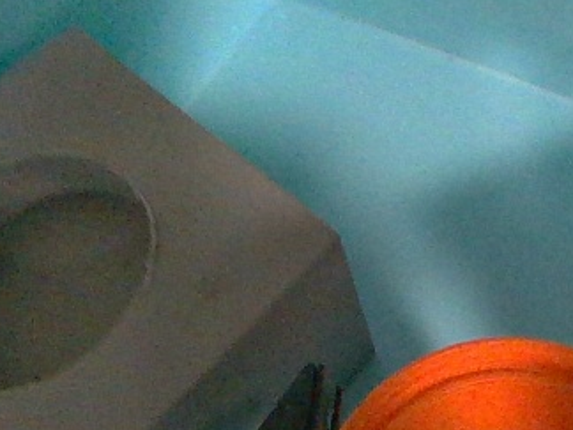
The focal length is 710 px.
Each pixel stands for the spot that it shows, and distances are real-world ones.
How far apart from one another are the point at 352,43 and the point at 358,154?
0.161 ft

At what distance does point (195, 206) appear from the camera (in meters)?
0.14

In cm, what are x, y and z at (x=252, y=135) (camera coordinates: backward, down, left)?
(-25.2, -2.8, 1.1)

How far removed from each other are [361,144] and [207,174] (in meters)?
0.11

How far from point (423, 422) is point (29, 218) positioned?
104 millimetres

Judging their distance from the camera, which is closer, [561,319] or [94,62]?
[94,62]

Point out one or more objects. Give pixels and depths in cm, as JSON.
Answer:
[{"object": "box", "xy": [538, 138], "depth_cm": 22.8}]

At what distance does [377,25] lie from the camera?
26.2 centimetres

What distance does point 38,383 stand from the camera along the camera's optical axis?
0.432 feet

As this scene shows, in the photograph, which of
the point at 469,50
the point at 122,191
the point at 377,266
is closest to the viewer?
the point at 122,191

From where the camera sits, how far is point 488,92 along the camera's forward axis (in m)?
0.24

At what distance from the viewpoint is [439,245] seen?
218 mm

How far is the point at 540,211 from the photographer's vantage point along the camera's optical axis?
0.707 ft

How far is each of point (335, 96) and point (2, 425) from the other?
161 millimetres

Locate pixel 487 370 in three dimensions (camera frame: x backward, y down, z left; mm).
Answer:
(-79, 18, -23)

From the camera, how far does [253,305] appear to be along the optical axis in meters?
0.13

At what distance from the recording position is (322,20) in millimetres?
270

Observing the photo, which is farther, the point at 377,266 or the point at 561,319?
the point at 377,266
